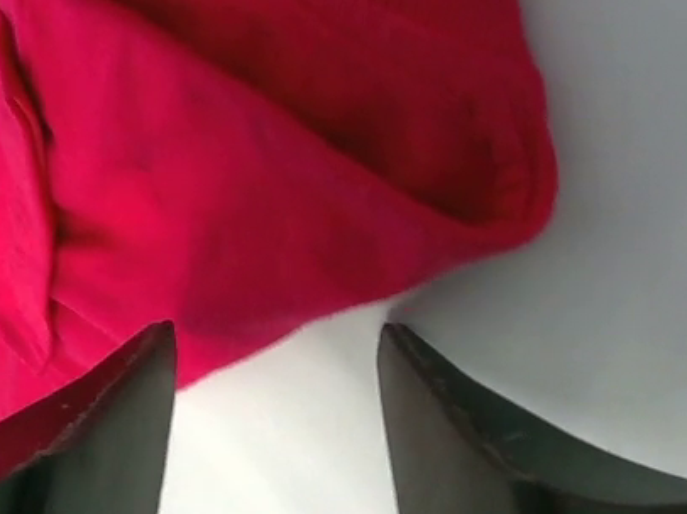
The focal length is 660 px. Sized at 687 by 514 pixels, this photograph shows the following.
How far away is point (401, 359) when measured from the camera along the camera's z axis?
0.441 ft

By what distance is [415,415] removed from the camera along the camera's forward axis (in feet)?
0.39

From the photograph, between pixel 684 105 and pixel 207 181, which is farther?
pixel 207 181

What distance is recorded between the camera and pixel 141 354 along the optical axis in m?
0.12

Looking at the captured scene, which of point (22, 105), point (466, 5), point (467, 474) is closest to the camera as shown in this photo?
point (467, 474)

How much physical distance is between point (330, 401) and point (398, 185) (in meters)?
0.09

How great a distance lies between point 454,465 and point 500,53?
0.07 m

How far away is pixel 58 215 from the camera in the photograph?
194 millimetres

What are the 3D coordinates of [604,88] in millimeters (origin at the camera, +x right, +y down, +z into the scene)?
(47, -30, 121)

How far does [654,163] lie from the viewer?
0.12m

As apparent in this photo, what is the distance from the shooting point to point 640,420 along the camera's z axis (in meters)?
0.15

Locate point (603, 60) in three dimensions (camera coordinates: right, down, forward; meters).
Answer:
(0.046, -0.035, 0.119)

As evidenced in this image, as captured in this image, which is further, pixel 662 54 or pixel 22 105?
pixel 22 105

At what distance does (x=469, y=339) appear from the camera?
16.3 cm

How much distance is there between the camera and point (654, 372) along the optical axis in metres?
0.14

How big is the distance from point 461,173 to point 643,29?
0.131ft

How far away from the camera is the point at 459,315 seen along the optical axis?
0.527 ft

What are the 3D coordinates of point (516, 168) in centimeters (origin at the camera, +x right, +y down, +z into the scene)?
(3.4, -1.7, 12.9)

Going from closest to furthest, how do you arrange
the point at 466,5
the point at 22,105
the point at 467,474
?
the point at 467,474, the point at 466,5, the point at 22,105

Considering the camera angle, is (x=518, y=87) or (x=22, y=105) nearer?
(x=518, y=87)

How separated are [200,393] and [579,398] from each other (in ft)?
0.48

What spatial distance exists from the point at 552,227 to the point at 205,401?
158 millimetres

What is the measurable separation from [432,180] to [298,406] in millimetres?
108
